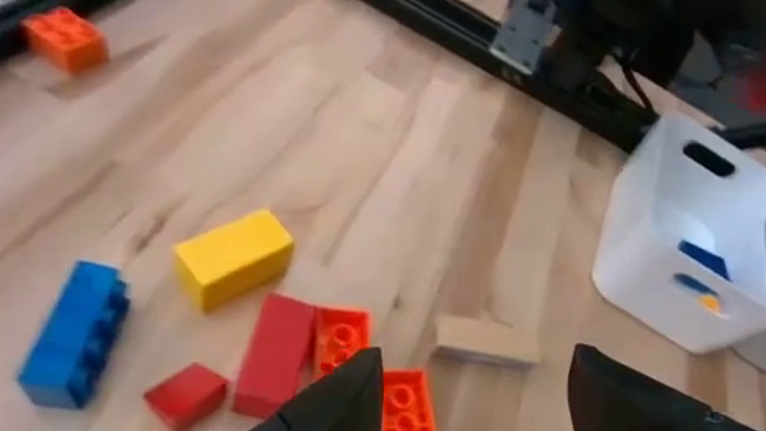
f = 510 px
In the end effector's own frame, reaching the orange studded brick at pixel 405,428 takes a move of 0.023 metres to the left, 0.117 metres down and 0.144 metres forward.
Only counting the approach direction, the short tan wooden block is forward of the fingertip plane by 0.208 metres.
Compared with the fingertips, the short tan wooden block sits off to the side by 0.028 metres to the right.
Along the camera's viewing axis, the yellow studded brick at pixel 235,257 is 0.286 metres out.
Measured from the fingertips, the blue studded brick at pixel 73,334 is 0.211 metres away.
Compared with the fingertips, the yellow studded brick at pixel 235,257 sits off to the side by 0.119 metres to the left.
